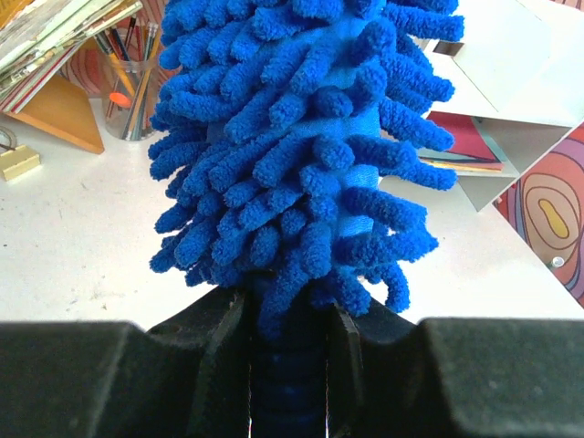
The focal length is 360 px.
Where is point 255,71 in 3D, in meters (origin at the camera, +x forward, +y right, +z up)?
(0.092, -0.009, 0.038)

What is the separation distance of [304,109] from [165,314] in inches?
16.89

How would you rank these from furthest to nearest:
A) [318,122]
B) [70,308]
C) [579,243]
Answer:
1. [579,243]
2. [70,308]
3. [318,122]

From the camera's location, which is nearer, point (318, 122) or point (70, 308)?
point (318, 122)

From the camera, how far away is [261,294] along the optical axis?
97mm

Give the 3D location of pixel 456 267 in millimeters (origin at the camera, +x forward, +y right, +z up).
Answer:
(659, 304, -91)

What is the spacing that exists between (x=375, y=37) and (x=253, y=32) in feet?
0.104

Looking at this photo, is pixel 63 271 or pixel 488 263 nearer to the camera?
pixel 63 271

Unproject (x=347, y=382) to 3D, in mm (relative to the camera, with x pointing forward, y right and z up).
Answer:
(66, 10, -30)

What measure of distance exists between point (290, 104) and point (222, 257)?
4.1 centimetres

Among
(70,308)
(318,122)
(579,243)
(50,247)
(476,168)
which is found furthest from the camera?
(579,243)

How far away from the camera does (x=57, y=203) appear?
50.1cm

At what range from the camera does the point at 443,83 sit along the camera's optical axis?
0.321 ft

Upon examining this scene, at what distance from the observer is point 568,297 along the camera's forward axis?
0.702m

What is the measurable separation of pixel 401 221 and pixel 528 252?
2.700 feet

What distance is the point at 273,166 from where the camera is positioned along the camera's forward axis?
85 mm

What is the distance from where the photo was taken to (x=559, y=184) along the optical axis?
0.751 metres

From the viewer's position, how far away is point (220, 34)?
9.8 centimetres

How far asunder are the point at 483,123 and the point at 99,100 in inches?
29.74

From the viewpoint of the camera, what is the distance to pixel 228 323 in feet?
0.242

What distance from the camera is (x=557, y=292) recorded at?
70.3 cm

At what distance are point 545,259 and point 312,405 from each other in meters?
0.912

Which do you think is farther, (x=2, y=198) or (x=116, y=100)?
(x=116, y=100)
